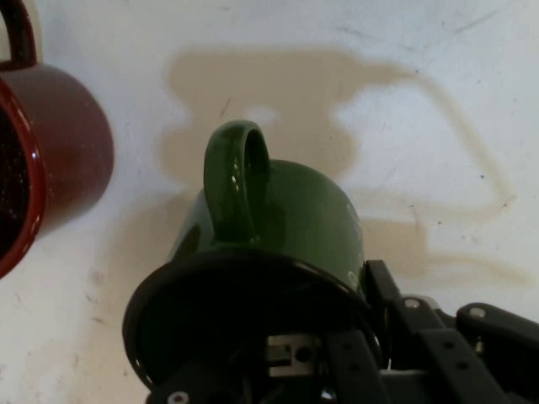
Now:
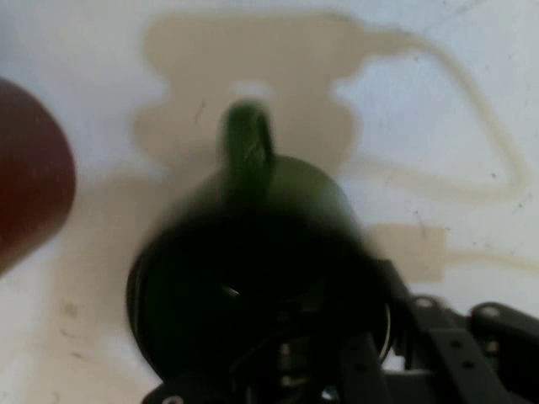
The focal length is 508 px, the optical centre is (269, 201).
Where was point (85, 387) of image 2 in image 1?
[103, 351]
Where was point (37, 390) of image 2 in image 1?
[59, 350]
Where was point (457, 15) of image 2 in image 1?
[453, 38]
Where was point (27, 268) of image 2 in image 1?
[62, 237]
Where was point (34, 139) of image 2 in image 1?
[85, 119]
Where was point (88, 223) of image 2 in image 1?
[120, 200]
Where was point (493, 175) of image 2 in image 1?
[480, 180]
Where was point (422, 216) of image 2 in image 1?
[415, 213]
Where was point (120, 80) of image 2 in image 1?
[159, 77]
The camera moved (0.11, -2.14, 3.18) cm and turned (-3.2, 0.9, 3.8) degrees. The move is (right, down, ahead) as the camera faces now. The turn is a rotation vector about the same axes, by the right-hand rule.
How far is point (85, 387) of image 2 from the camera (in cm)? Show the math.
Same point in image 1: (103, 351)
Lens distortion: small
With the camera's turn undone = (103, 351) rotated by (3.2, -0.9, -3.8) degrees = (106, 332)
Disparity in y = 332 − 387 = -55 px
Pixels from centre = 332 − 201 = 131 px
Depth = (focal length × move down − pixels from centre × move ahead) ÷ disparity = (508 × (-2.14) − 131 × 3.18) ÷ (-55) = (-1087.12 − 416.58) ÷ (-55) = -1503.7 ÷ (-55) = 27.3 cm
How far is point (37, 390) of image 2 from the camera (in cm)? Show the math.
Same point in image 1: (59, 350)
Lens distortion: small
With the camera's turn undone = (59, 350) rotated by (3.2, -0.9, -3.8) degrees = (62, 334)
Disparity in y = 334 − 390 = -56 px
Pixels from centre = 334 − 201 = 133 px
Depth = (focal length × move down − pixels from centre × move ahead) ÷ disparity = (508 × (-2.14) − 133 × 3.18) ÷ (-56) = (-1087.12 − 422.94) ÷ (-56) = -1510.06 ÷ (-56) = 27.0 cm
